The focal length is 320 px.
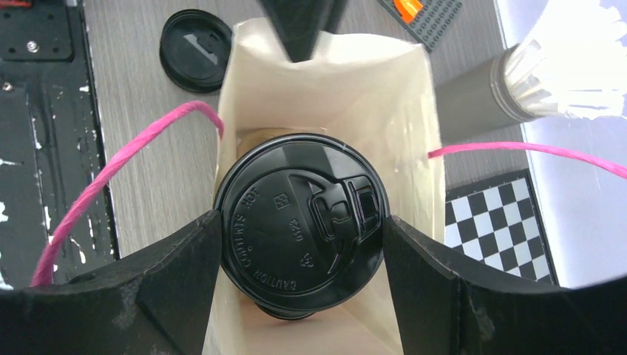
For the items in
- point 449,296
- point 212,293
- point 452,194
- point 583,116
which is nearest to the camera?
point 449,296

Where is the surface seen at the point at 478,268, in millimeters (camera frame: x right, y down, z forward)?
(45, 23, 84)

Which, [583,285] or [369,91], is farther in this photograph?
[583,285]

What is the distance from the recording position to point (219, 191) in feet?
0.482

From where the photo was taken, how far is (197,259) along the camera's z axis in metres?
0.113

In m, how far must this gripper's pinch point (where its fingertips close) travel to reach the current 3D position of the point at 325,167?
0.027

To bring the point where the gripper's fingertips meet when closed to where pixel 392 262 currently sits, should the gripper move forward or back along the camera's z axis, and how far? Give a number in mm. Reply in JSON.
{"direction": "back", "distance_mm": 20}

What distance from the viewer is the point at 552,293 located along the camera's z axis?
46 millimetres

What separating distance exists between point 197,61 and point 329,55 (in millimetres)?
270

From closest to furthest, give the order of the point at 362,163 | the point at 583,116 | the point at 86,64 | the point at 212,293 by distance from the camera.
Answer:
the point at 212,293 → the point at 362,163 → the point at 583,116 → the point at 86,64

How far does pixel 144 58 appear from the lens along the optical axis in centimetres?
40.4

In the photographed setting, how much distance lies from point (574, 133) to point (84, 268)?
0.774m

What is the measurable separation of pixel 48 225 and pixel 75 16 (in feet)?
0.821

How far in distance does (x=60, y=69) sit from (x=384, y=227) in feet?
1.396

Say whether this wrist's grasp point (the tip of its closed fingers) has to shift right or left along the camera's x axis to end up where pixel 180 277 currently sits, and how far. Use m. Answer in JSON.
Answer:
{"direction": "left", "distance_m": 0.036}

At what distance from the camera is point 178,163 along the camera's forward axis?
15.94 inches

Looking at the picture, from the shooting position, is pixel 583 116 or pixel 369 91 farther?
pixel 583 116

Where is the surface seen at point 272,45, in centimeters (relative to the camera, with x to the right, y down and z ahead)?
(-1.9, -7.1, 16.7)

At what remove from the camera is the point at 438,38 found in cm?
55.9

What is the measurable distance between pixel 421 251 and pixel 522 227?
1.901 ft

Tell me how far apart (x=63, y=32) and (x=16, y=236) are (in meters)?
0.237

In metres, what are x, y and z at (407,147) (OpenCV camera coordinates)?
(0.065, -0.023, 0.213)

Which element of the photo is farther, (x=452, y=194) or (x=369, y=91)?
(x=452, y=194)

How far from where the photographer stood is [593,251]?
0.562m

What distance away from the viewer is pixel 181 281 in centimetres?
9.8

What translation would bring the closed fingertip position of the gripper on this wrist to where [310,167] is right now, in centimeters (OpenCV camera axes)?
(0.3, -2.5, 0.0)

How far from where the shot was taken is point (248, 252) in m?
0.145
